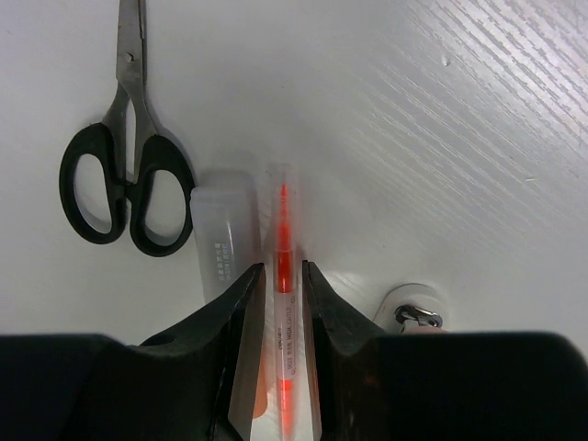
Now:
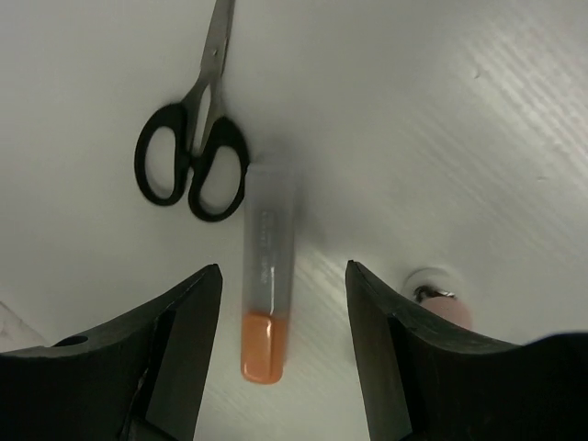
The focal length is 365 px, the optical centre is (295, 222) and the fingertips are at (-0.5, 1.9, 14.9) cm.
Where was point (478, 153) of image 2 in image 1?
[456, 154]
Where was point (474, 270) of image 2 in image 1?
[459, 284]
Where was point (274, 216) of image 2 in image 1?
[229, 247]
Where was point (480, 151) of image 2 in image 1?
[459, 151]
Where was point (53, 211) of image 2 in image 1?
out of view
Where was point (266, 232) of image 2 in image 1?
[224, 265]
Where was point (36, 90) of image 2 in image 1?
out of view
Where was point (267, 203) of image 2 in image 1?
[220, 231]
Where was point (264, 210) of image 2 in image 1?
[216, 242]
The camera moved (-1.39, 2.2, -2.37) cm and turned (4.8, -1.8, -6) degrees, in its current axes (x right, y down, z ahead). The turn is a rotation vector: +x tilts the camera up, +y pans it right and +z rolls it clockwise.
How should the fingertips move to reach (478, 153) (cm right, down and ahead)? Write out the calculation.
Same point in image 1: (456, 154)
Lens distortion: small
Corrected for the turn = (456, 154) rotated by (-4.8, 1.8, 6) degrees = (473, 202)
Shift in y = 202 - 153 = 49 px
Pixels from centre = 202 - 222 = -20 px
Depth = (focal length * move down - pixels from centre * move ahead) / shift = (365 * 2.2 - (-20) * (-2.37)) / 49 = (803 - 47.4) / 49 = 755.6 / 49 = 15.4 cm
Right of the camera = (x - centre x) * depth / focal length = (478 - 295) * 15.4 / 365 = 7.7 cm
Down from the camera = (y - centre y) * depth / focal length = (153 - 222) * 15.4 / 365 = -2.9 cm
Offset = (right, down, depth) - fingertips = (7.7, -2.9, 15.4) - (-0.5, 1.9, 14.9) = (8.2, -4.8, 0.5) cm
Between the fingers? no
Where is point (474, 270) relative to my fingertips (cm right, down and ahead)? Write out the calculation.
Same point in image 1: (459, 284)
Lens distortion: small
Corrected for the turn = (459, 284) rotated by (-4.8, 1.8, 6) degrees = (467, 335)
Shift in y = 335 - 270 = 65 px
Pixels from centre = 335 - 222 = 113 px
Depth = (focal length * move down - pixels from centre * move ahead) / shift = (365 * 2.2 - 113 * (-2.37)) / 65 = (803 - (-267.81)) / 65 = 1070.81 / 65 = 16.5 cm
Right of the camera = (x - centre x) * depth / focal length = (474 - 295) * 16.5 / 365 = 8.1 cm
Down from the camera = (y - centre y) * depth / focal length = (270 - 222) * 16.5 / 365 = 2.2 cm
Offset = (right, down, depth) - fingertips = (8.1, 2.2, 16.5) - (-0.5, 1.9, 14.9) = (8.6, 0.3, 1.6) cm
Between the fingers? no
